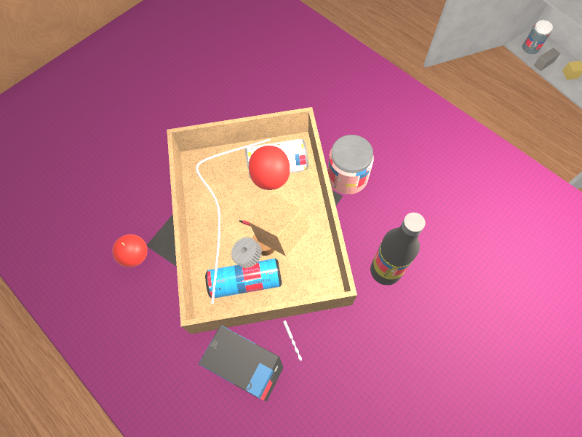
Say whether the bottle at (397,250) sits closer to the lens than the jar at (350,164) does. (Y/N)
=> Y.
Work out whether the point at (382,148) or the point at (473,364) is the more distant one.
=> The point at (382,148).
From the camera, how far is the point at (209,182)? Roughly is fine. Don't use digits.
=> Nine hundred twenty-five millimetres.
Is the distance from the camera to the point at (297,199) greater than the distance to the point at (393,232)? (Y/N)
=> Y.
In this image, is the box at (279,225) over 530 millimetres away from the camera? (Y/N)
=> Y.
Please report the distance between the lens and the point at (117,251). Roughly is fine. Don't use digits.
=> Eight hundred eleven millimetres.
